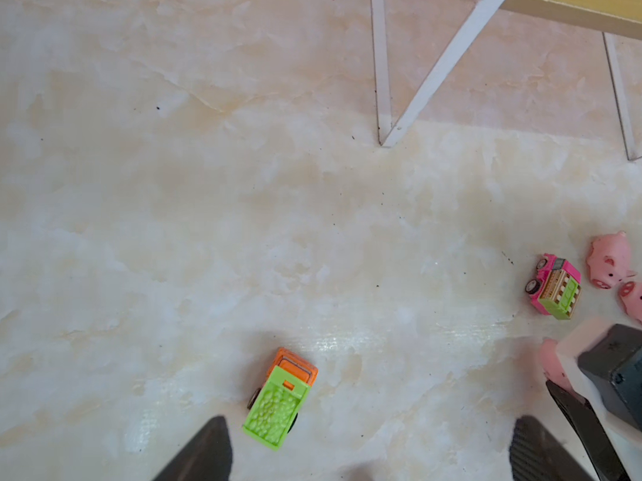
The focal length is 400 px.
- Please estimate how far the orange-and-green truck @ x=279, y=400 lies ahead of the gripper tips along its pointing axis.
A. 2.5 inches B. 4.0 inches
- B.
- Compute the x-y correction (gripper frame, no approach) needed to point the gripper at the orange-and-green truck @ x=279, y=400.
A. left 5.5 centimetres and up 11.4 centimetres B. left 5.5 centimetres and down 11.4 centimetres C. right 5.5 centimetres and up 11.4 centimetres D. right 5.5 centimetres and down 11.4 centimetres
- B.
